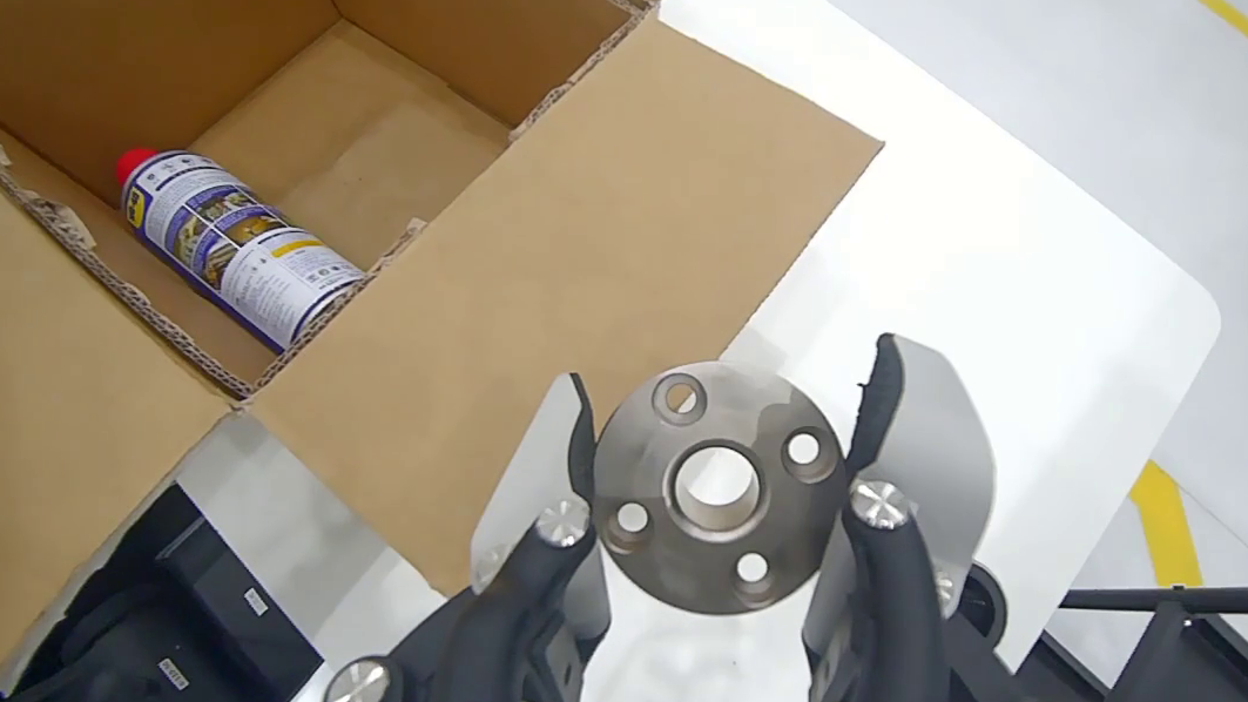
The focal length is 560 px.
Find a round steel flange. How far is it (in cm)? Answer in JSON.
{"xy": [721, 481], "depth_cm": 34.8}
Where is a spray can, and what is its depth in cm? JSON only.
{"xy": [272, 275], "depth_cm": 29.6}
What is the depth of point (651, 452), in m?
0.114
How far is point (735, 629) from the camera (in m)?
0.330
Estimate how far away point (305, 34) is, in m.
0.409
